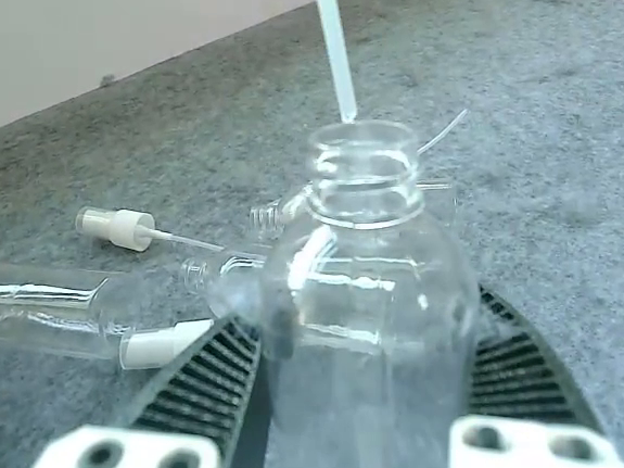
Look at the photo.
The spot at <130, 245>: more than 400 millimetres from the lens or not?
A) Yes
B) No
B
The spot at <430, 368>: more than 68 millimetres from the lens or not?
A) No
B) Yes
B
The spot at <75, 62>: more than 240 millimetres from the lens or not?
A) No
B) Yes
B
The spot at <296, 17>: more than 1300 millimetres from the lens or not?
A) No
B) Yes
A
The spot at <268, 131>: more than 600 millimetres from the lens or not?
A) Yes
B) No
B
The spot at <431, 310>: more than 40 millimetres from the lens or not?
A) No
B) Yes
B
